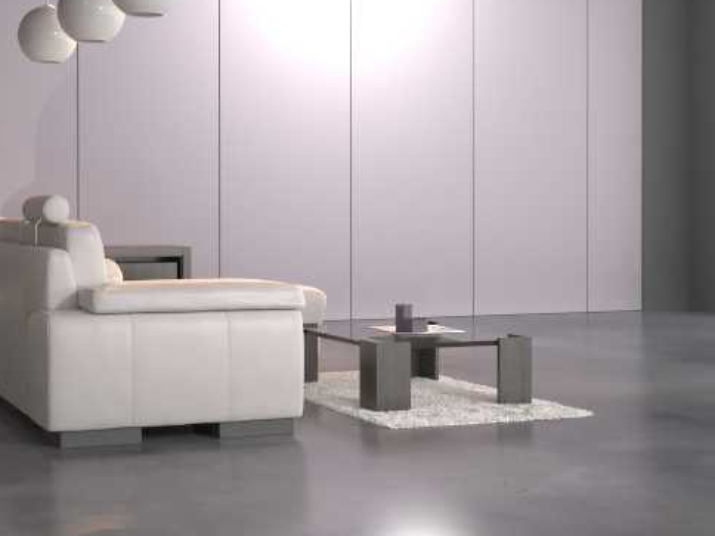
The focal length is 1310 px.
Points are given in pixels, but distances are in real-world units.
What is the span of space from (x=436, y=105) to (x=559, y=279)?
1672 mm

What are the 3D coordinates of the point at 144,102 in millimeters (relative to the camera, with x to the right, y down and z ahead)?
(-1437, -1117, 8710)

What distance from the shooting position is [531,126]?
10.0m

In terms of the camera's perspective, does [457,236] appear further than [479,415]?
Yes

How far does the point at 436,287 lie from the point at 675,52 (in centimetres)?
280

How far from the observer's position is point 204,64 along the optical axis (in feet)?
29.2

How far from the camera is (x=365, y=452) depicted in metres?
4.37

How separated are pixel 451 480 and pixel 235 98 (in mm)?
5472

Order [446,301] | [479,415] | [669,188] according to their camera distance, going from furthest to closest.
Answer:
[669,188] → [446,301] → [479,415]

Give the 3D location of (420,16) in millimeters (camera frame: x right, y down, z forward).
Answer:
(453, -1831, 9589)

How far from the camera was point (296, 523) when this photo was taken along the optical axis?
3.37m

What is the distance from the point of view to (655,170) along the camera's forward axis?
10.6 metres

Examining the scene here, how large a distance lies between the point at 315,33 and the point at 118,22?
11.9 feet

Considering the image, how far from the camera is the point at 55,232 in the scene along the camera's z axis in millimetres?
4687

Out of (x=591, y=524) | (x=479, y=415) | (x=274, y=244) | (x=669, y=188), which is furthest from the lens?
(x=669, y=188)

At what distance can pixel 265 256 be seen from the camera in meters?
9.14

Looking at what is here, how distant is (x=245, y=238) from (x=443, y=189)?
1.59 m

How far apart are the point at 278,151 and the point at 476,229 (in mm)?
1684

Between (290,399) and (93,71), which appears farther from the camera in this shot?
(93,71)

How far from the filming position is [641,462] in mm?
4280

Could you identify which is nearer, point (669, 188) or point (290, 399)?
point (290, 399)

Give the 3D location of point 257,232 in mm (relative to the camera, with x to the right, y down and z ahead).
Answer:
(-696, -247, 9111)

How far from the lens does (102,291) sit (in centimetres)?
436
